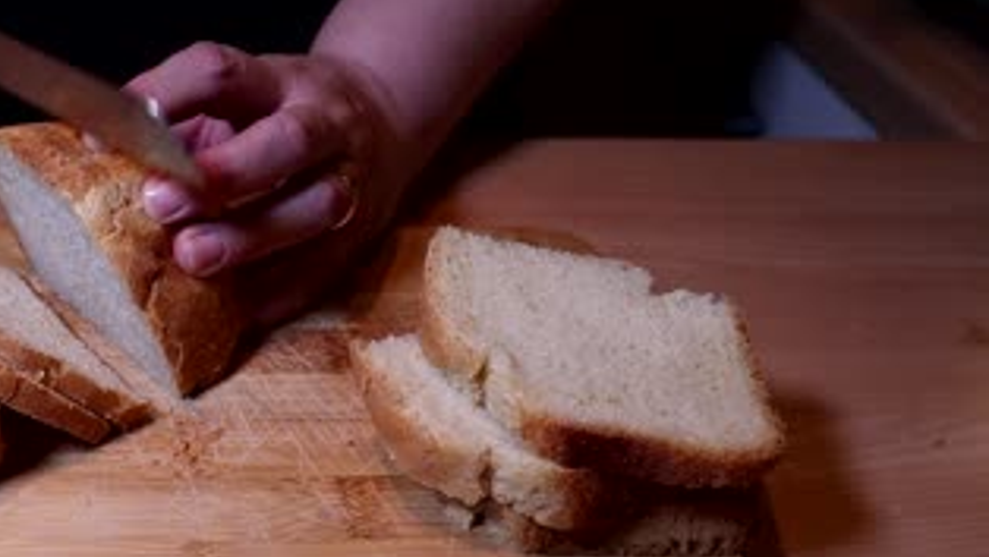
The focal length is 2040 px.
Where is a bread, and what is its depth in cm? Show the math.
Location: (600, 363)
Edges: (426, 278), (782, 451)
Size in pixels = √((782 - 426)² + (451 - 278)²) = 396 px
Physical size ≈ 12.6 cm
Depth = focal length · physical size / size in pixels = 2040 · 12.6 / 396 = 64.9 cm
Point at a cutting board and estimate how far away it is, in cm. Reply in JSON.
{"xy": [118, 539], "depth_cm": 62.2}
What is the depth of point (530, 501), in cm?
61.3
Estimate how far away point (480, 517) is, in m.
0.63
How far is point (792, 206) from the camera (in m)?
0.82
